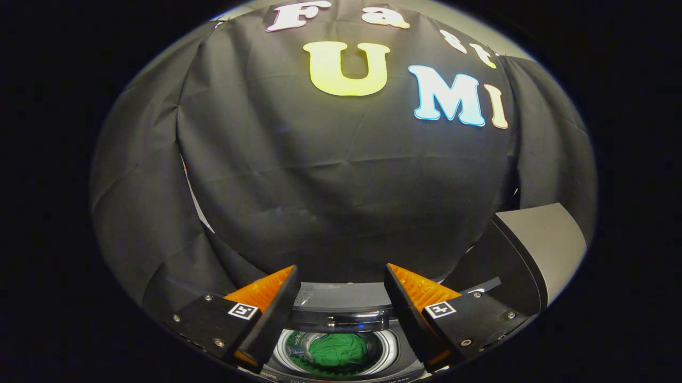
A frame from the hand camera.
Is it the case that the spot at pixel (218, 157) lies farther from the camera than the spot at pixel (394, 212)?
Answer:
no
Where along the depth axis is the booth seen at (341, 175), counting from the camera? Tell me briefly.
Answer:
624 mm.
Say the depth of the spot at pixel (358, 128). Answer in a sentence.
Answer:
It's about 563 mm away.
So how far away from us is the spot at pixel (312, 124) in this picture? Answer in a sentence.
Answer:
It's 525 mm away.
Find the distance between the spot at pixel (348, 93) and the camera. Tell me briefly.
Answer:
About 501 mm from the camera.
